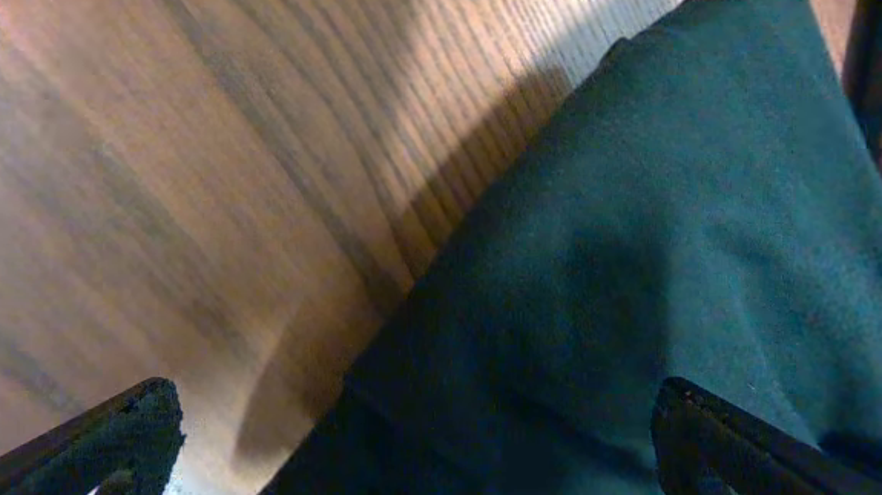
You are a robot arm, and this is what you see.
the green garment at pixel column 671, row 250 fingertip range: 0.08m
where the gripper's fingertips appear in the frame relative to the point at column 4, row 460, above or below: above
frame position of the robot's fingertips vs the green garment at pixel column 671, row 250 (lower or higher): lower
